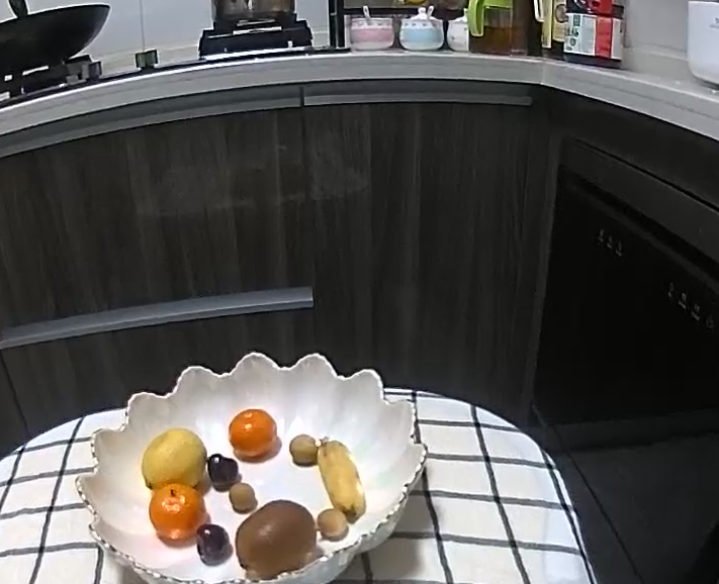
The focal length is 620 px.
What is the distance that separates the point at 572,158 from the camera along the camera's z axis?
91.9cm

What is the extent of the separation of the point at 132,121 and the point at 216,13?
1.130ft

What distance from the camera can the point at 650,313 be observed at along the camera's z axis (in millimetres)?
719

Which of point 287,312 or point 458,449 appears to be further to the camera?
point 287,312

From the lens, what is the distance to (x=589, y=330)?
0.897m

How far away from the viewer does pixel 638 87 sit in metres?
0.655

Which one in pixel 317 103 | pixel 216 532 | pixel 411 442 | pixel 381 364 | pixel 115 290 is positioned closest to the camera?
pixel 216 532

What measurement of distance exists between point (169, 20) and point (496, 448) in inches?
50.14

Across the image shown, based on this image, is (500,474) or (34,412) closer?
(500,474)

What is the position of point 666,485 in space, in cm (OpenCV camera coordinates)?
(38.5, 22.4, 68.3)

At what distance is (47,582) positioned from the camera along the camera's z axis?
433 millimetres

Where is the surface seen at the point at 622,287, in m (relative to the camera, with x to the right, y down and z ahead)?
(0.350, -0.019, 0.792)

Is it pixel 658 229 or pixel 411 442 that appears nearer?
pixel 411 442

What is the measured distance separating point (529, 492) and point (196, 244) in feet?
2.281

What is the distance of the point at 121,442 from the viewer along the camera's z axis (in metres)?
0.522

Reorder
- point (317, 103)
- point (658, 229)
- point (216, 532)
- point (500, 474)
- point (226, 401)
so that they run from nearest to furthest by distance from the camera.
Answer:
point (216, 532)
point (500, 474)
point (226, 401)
point (658, 229)
point (317, 103)

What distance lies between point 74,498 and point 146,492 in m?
0.089

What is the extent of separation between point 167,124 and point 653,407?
0.804 metres

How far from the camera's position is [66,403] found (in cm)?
108.5

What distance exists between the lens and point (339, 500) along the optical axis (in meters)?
0.477

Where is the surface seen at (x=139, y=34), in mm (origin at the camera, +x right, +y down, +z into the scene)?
(-519, -649, 1358)

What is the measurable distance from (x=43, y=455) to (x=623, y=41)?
1068mm

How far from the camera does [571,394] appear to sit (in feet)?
3.223
